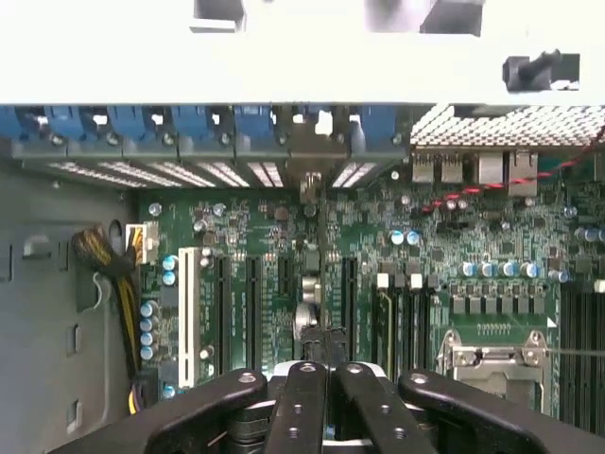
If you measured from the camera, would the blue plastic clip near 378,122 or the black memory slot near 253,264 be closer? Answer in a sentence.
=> The nearer one is the blue plastic clip.
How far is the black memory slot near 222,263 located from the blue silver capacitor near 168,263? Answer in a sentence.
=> The distance is about 1.3 inches.
